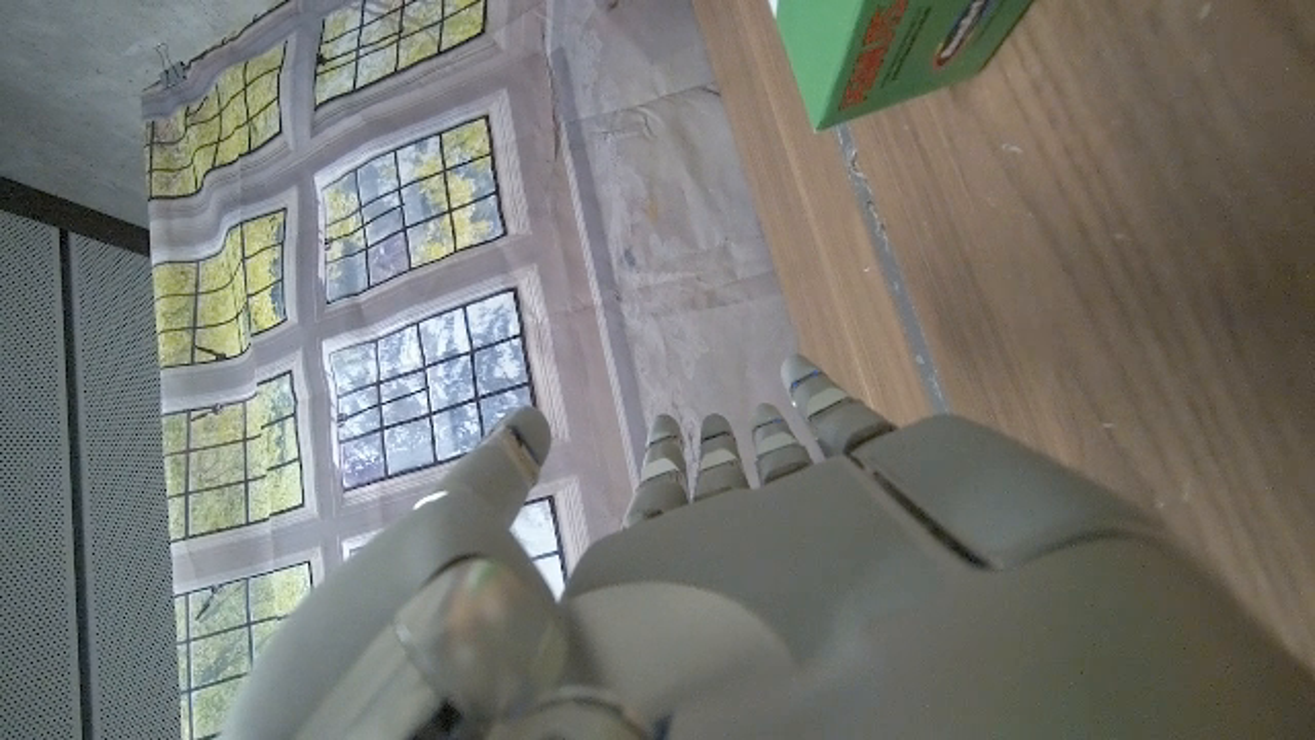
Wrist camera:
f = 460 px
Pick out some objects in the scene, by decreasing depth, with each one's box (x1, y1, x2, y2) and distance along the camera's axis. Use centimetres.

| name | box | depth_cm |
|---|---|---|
| printed window curtain | [144, 0, 629, 738] | 62.6 |
| green box | [766, 0, 1031, 130] | 12.4 |

